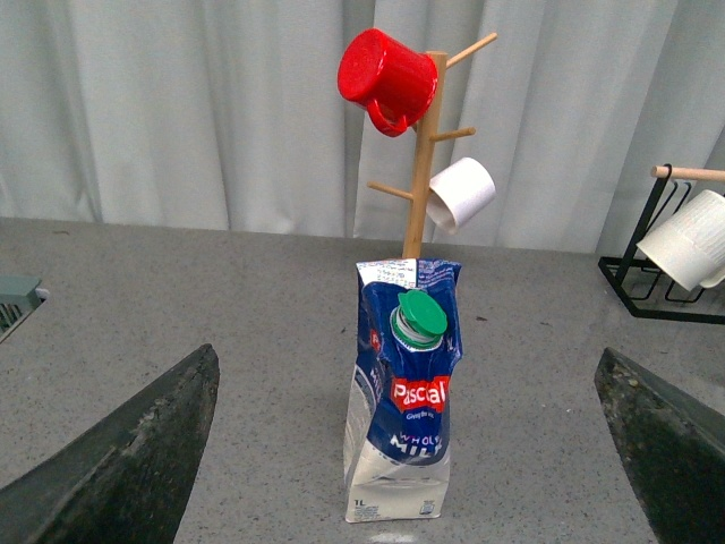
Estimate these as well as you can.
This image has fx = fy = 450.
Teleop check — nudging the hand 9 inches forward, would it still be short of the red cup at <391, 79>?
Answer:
Yes
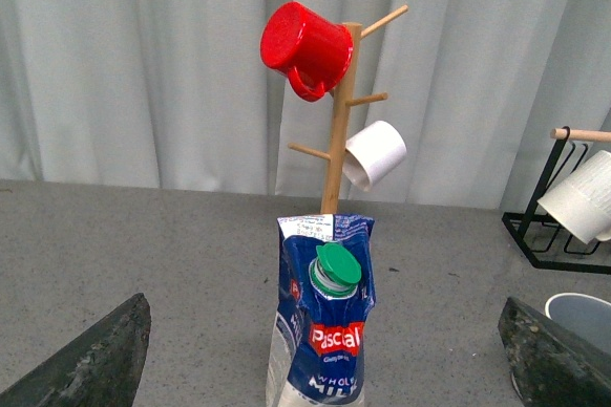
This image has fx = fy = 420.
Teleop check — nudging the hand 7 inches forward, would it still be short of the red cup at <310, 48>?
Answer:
Yes
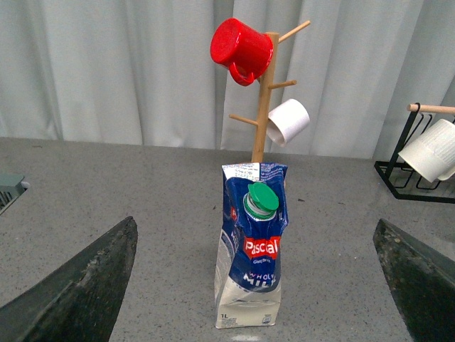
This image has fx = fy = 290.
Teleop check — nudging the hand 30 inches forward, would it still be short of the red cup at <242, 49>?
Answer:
No
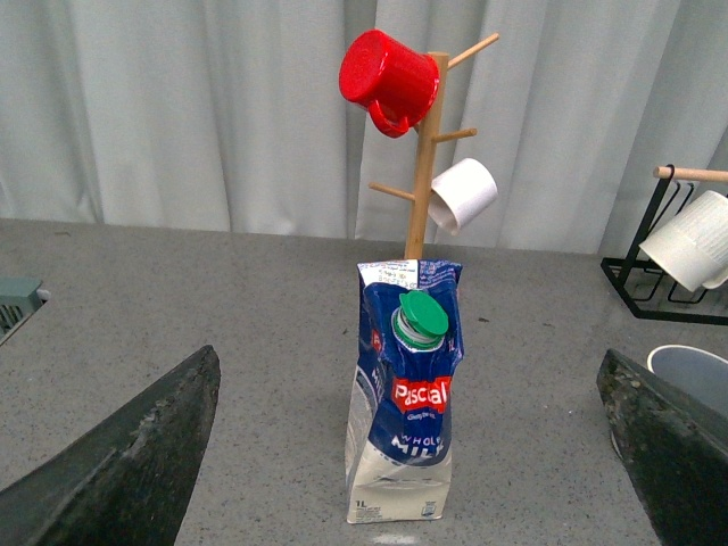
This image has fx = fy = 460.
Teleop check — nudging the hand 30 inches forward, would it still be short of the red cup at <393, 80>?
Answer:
No
